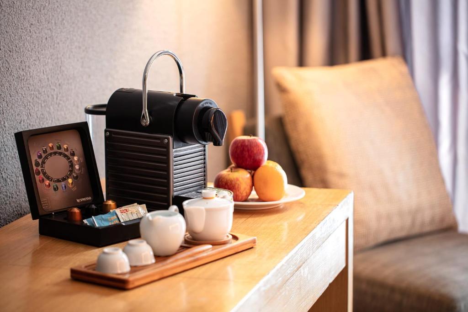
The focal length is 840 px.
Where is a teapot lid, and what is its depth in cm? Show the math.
Pixel: (210, 199)
Edges: (183, 202), (231, 198)
Size in the image = sqrt((231 - 183)^2 + (202 - 198)^2) = 48 px
Physical size ≈ 8.1 cm
Depth = focal length * physical size / size in the image = 840 * 8.1 / 48 = 141.8 cm
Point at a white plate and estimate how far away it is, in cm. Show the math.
Pixel: (262, 205)
Edges: (235, 208), (305, 192)
Size in the image = sqrt((305 - 235)^2 + (208 - 192)^2) = 72 px
Physical size ≈ 14.5 cm
Depth = focal length * physical size / size in the image = 840 * 14.5 / 72 = 169.2 cm
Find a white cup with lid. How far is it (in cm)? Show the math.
Pixel: (209, 216)
Edges: (192, 238), (225, 196)
Size in the image = sqrt((225 - 192)^2 + (238 - 196)^2) = 53 px
Physical size ≈ 8.8 cm
Depth = focal length * physical size / size in the image = 840 * 8.8 / 53 = 139.5 cm
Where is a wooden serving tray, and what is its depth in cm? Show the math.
Pixel: (163, 264)
Edges: (72, 277), (255, 242)
Size in the image = sqrt((255 - 72)^2 + (277 - 242)^2) = 186 px
Physical size ≈ 28.8 cm
Depth = focal length * physical size / size in the image = 840 * 28.8 / 186 = 130.1 cm
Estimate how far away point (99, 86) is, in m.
1.967
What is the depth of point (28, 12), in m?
1.705
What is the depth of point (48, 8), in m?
1.763
